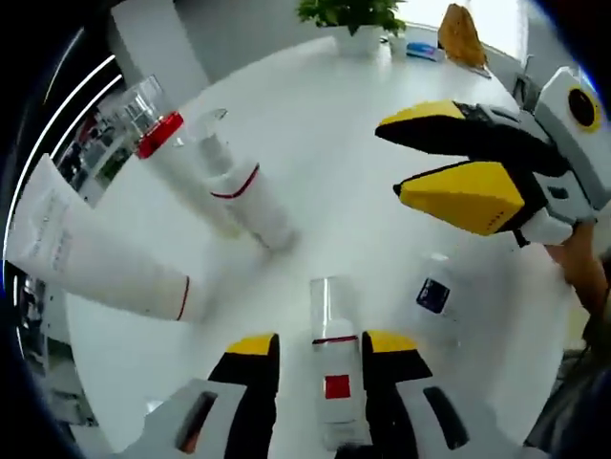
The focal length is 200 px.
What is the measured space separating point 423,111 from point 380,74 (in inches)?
17.06

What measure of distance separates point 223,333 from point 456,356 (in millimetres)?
189

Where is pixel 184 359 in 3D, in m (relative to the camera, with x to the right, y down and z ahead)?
(-0.126, 0.113, 0.140)

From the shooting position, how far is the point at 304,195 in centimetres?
19.6

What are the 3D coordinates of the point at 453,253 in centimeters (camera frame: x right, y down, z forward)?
(11.6, 1.0, 14.2)

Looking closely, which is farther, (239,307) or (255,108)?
(255,108)

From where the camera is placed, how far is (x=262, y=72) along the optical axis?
0.519 meters

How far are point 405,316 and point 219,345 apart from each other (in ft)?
0.501

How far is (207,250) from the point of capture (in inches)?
7.46

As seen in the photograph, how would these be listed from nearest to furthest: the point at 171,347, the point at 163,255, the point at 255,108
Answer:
the point at 171,347 < the point at 163,255 < the point at 255,108

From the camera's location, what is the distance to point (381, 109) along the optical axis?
10.01 inches

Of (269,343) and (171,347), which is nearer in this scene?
(269,343)

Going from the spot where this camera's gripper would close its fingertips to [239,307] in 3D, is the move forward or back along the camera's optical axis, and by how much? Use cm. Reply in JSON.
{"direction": "forward", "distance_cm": 3.2}

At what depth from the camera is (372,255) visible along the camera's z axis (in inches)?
6.14

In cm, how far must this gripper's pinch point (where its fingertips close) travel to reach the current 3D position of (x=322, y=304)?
2.0

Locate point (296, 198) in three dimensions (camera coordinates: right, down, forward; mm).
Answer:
(-19, -42, 196)

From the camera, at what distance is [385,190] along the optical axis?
182 millimetres

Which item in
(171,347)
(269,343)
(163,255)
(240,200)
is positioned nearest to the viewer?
(269,343)

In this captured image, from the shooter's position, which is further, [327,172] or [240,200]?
[327,172]

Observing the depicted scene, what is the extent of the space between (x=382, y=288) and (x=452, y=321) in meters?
0.064

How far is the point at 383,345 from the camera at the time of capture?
87 millimetres

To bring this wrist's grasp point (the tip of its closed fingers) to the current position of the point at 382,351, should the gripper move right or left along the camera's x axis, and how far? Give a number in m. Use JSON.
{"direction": "right", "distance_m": 0.034}

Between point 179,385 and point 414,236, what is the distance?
0.871ft

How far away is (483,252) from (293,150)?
23.8cm

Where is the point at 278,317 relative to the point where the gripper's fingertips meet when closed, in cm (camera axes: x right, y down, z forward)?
(-2.6, 0.9, 2.3)

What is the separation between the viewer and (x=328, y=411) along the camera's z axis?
10.8 cm

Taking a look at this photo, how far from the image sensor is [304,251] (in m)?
0.168
